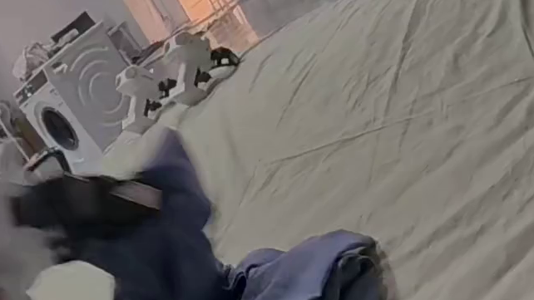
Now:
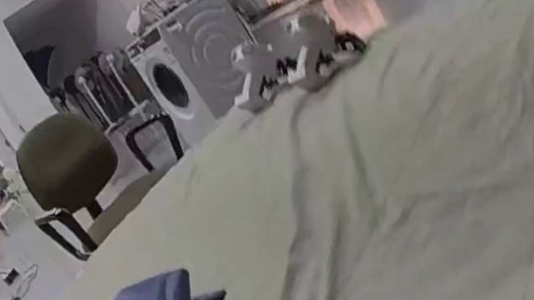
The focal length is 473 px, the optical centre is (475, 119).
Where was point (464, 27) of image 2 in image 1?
[325, 30]
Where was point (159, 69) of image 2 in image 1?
[47, 113]
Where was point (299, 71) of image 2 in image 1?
[179, 88]
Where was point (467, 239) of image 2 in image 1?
[318, 182]
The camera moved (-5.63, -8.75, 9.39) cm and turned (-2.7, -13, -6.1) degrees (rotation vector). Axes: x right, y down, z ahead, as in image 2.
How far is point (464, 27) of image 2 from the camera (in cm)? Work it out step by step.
Same point in image 1: (325, 30)
Lens distortion: too large to triangulate
Depth ≈ 102.1 cm
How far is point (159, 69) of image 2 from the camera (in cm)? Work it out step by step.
Same point in image 1: (47, 113)
Lens distortion: too large to triangulate
Depth ≈ 255.3 cm
